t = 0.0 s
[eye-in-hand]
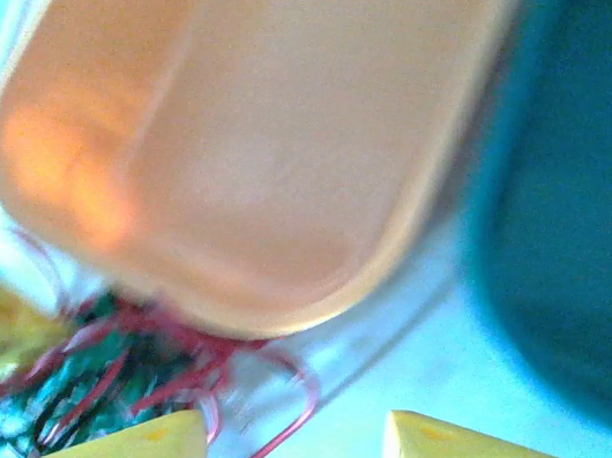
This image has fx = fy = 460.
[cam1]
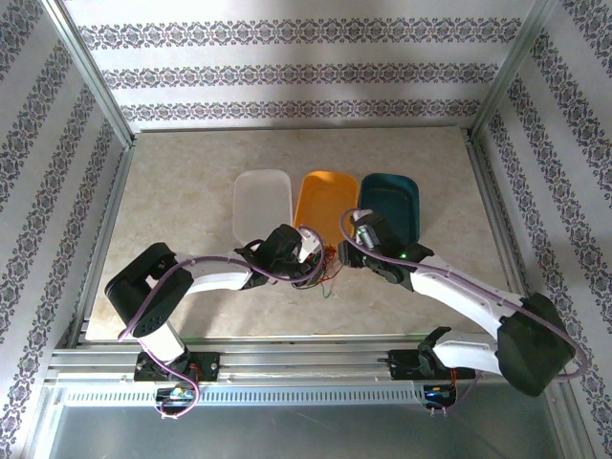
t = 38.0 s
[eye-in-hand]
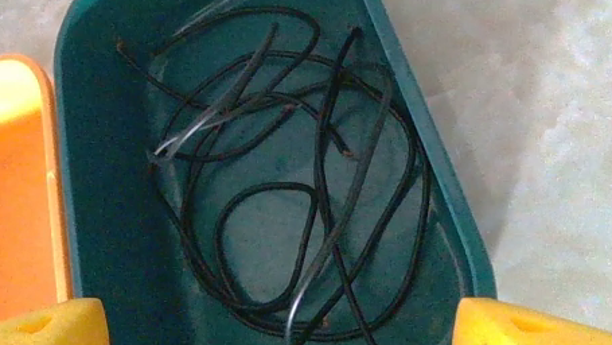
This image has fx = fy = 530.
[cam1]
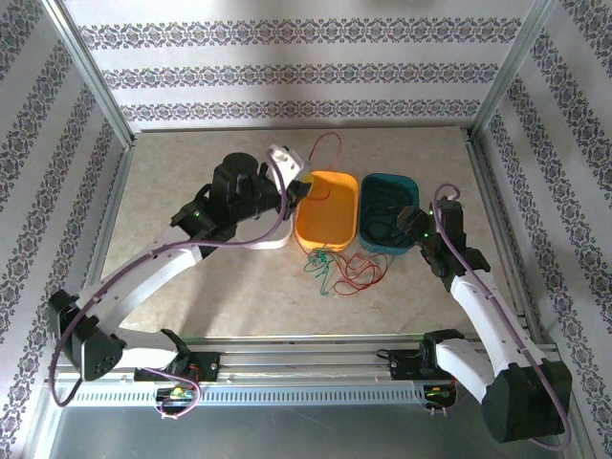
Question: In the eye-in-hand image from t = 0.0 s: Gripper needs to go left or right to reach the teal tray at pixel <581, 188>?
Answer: right

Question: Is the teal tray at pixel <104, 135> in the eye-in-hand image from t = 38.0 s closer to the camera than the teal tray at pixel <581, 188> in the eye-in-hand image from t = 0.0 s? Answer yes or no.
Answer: no

